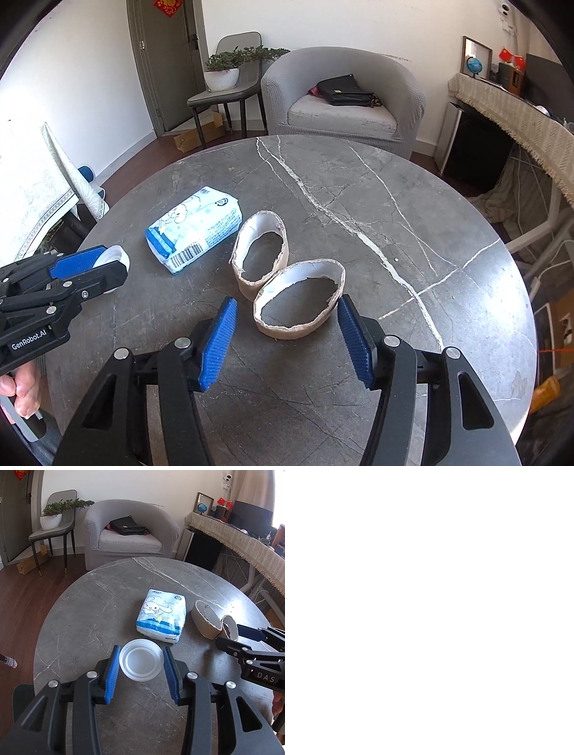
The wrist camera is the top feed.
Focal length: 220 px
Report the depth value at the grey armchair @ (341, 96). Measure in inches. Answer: 34.2in
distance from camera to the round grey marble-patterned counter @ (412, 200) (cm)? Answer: 19.3cm
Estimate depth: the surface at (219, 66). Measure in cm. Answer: 86.9cm
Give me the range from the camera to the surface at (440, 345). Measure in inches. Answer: 4.1in
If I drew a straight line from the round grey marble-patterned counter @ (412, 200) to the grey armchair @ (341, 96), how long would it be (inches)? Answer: 37.5in
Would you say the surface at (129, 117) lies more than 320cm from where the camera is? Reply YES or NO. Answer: NO
